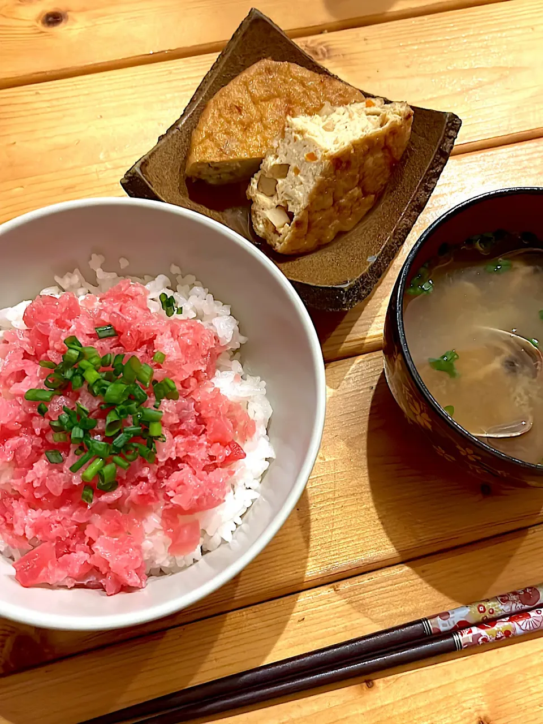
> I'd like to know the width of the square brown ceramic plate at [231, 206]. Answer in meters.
0.112 m
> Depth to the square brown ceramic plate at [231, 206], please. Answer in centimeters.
42.9 cm
